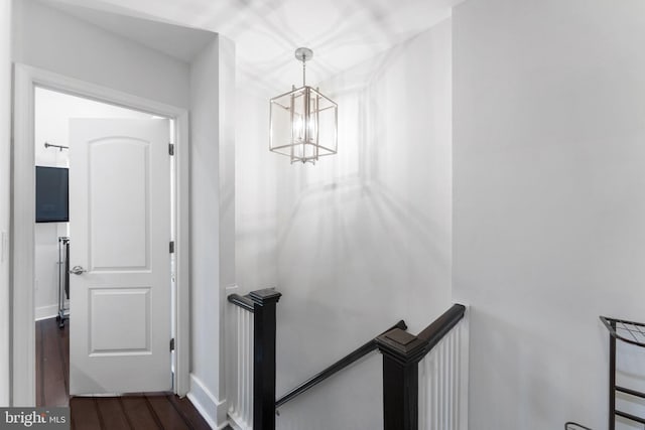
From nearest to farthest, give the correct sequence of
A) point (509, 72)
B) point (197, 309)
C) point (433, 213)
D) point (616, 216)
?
1. point (616, 216)
2. point (509, 72)
3. point (433, 213)
4. point (197, 309)

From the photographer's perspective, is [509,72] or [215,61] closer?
[509,72]

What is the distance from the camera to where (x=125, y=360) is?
7.02 ft

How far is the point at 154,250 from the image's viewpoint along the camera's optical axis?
2180mm

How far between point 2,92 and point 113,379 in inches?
81.6

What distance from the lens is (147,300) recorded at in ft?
7.14

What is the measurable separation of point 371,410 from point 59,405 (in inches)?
91.1

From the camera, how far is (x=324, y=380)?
2.32m

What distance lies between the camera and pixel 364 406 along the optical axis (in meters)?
2.12

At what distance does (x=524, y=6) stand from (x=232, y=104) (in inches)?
69.6

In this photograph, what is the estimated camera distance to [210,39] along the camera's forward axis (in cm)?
191

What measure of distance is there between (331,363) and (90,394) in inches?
75.2

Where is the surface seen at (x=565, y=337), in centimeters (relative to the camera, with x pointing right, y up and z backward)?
(112, -56, -123)

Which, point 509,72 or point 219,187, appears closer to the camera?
point 509,72

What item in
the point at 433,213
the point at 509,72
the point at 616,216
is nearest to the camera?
the point at 616,216

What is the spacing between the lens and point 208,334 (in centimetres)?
195

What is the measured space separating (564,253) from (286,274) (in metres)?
2.15

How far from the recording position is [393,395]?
36.2 inches

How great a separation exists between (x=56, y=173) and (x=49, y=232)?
0.79m

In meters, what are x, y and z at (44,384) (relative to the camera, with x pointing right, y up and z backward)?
(-2.27, -1.38, -2.19)

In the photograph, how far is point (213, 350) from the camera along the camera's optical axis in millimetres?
1892

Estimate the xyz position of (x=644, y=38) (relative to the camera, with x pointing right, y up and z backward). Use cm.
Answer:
(129, 70, -107)

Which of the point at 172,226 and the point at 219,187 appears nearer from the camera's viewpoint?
the point at 219,187
